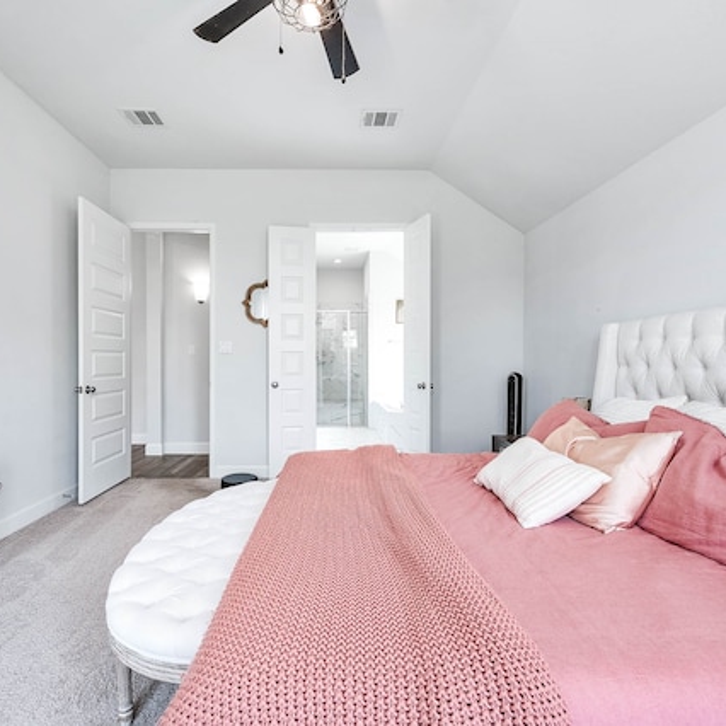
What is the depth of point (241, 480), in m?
2.84
